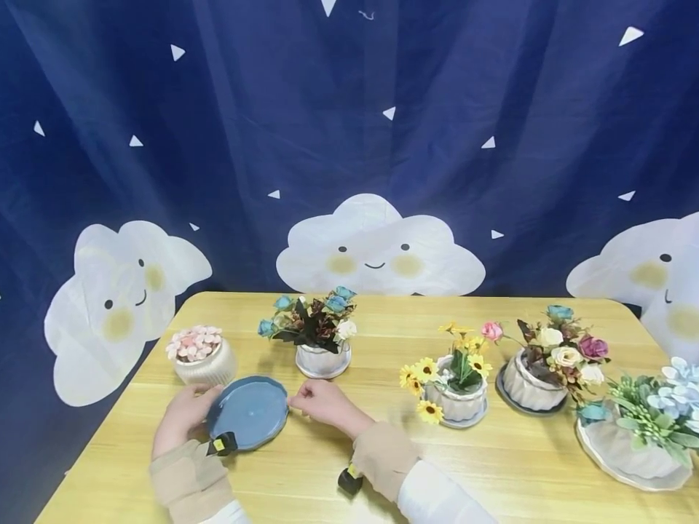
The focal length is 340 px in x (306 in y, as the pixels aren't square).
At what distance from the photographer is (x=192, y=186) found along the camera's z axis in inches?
26.43

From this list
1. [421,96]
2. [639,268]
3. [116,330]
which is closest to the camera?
[421,96]

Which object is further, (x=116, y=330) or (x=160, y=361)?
(x=160, y=361)

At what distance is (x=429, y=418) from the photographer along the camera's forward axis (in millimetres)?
446

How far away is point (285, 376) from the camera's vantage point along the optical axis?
24.67 inches

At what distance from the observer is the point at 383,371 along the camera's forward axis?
63.5 cm

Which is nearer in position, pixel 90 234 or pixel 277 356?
pixel 90 234

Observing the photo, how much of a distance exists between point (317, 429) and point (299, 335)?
167 mm

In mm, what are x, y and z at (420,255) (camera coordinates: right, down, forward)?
(152, -16, 733)

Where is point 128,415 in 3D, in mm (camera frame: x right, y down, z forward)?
(-384, 296, 592)

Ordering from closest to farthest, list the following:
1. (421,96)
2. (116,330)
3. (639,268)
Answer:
(421,96) → (116,330) → (639,268)

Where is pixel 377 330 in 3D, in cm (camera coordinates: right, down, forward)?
(6.0, 16.2, 72.6)

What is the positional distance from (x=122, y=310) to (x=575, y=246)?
86.8 centimetres

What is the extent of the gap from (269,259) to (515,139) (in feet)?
1.780

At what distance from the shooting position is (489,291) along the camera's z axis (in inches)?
30.09

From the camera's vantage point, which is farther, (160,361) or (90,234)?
(160,361)

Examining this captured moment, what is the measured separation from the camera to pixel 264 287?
83.5 cm

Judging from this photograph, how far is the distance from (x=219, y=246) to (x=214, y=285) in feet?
0.466

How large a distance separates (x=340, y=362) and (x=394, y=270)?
25.3 centimetres

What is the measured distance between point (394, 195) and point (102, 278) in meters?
0.536

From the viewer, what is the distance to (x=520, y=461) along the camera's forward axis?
1.638ft

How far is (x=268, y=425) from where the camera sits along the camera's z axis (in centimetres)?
55.9

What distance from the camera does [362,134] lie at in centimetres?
56.2
